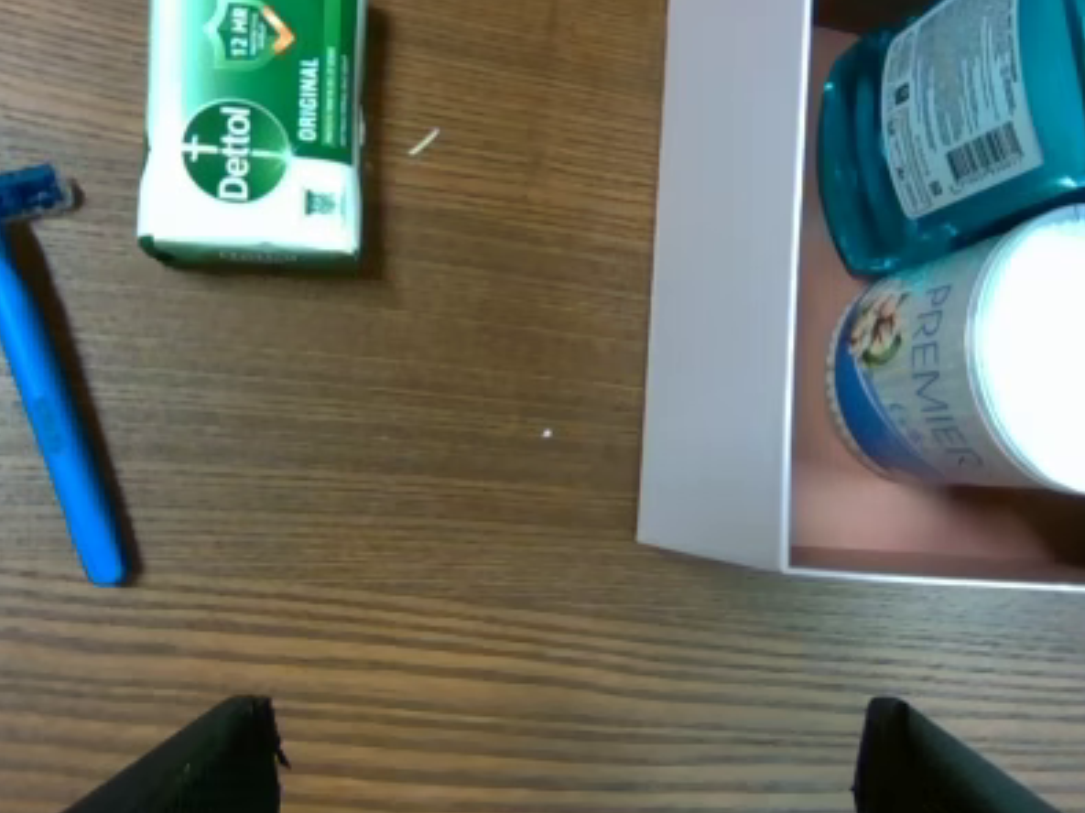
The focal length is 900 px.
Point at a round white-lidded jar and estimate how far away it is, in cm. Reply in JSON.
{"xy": [995, 383], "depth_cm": 23.4}
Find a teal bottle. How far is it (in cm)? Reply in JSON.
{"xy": [1061, 83], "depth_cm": 21.6}
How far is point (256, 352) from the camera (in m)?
0.260
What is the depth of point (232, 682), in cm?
25.3
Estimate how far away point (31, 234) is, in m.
0.245
